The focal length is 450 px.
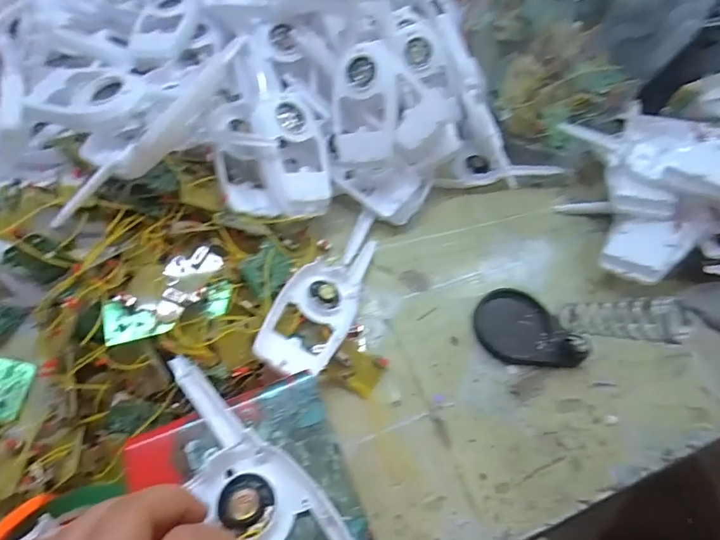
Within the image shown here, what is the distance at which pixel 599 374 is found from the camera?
372mm

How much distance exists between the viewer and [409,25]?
45.2cm

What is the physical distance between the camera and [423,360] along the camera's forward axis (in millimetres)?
374

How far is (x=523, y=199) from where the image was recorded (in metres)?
0.481

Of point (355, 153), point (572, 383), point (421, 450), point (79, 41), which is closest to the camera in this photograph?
point (421, 450)

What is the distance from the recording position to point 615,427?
35.5 centimetres

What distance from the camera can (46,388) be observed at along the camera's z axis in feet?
1.046

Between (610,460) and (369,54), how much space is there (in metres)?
0.388

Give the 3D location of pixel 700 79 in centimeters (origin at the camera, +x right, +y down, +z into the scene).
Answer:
(36.5, -20.4, 47.7)

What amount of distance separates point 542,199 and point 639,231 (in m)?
0.103

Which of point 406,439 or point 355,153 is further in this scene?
point 355,153

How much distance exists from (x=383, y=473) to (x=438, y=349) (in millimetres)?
109

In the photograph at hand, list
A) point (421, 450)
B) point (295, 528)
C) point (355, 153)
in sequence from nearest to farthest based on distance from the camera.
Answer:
point (295, 528) → point (421, 450) → point (355, 153)

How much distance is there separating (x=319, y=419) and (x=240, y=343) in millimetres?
102

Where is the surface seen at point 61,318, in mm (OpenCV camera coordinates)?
(-207, 34, 310)

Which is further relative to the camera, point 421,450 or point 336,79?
point 336,79

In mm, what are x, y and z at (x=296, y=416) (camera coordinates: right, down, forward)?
(-36, 83, 252)

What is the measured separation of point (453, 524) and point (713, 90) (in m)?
0.492

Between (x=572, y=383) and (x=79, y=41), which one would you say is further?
(x=79, y=41)

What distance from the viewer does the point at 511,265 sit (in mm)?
426

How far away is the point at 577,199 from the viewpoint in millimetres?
487

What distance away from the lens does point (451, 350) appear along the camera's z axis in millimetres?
379

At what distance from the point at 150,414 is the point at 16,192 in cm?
19.2
